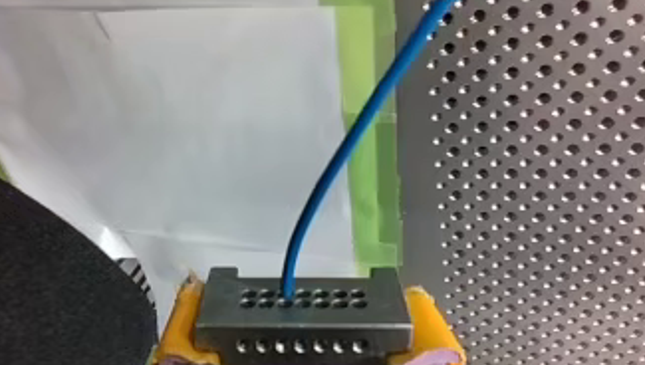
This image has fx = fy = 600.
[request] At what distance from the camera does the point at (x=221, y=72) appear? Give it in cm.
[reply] 47.7 centimetres
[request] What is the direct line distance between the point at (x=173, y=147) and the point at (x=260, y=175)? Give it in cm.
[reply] 8.7 centimetres
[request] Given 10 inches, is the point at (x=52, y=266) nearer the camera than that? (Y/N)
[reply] N
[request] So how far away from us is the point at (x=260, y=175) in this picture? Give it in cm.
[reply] 52.9 centimetres
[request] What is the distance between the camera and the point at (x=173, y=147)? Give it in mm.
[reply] 545 millimetres
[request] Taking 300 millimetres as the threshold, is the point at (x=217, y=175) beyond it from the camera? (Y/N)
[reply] Y
